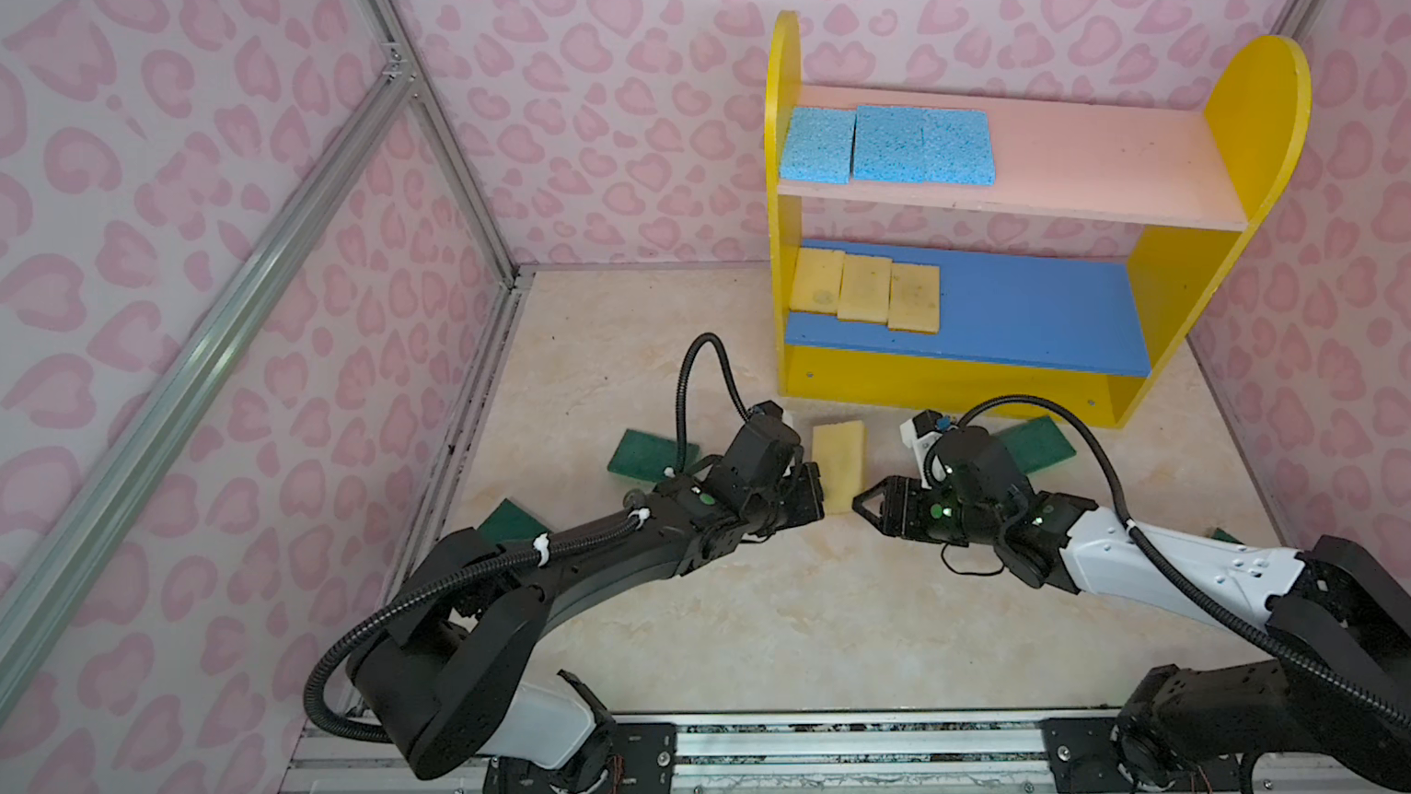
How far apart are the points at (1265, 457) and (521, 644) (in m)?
1.04
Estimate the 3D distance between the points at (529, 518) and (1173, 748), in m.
0.77
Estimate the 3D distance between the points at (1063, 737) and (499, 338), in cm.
99.3
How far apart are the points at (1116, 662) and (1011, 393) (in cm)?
35.1
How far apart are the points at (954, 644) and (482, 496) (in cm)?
65.6
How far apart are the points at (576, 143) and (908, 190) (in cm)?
58.9
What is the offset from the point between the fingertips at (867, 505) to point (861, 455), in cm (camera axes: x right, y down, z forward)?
-0.5, -5.5, 3.1
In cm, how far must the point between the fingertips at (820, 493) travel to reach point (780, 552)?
10.3
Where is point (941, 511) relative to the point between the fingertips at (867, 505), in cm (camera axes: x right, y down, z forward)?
6.8, -2.3, -11.3
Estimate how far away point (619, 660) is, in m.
0.82
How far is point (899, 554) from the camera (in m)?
0.91
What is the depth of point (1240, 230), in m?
0.72
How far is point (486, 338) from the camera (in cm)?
119.5
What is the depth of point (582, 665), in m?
0.82
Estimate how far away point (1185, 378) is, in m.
1.07
